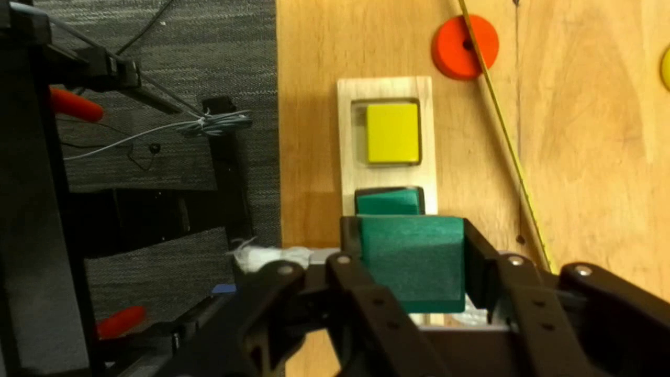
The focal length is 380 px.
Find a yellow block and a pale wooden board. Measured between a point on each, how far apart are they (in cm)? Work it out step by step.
Yellow block: at (391, 117), depth ~ 21.0 cm
Pale wooden board: at (408, 89), depth ~ 21.5 cm
Gap in the image plane ~ 1.9 cm
Depth gap = 21.5 - 21.0 = 0.5 cm
Total distance = sqrt(gap in the image plane**2 + depth gap**2) = sqrt(1.9**2 + 0.5**2) = 2.0 cm
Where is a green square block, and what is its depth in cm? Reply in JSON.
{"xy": [412, 244], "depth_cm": 14.7}
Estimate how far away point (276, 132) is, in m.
1.12
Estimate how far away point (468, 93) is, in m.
0.23
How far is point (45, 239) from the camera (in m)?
0.26
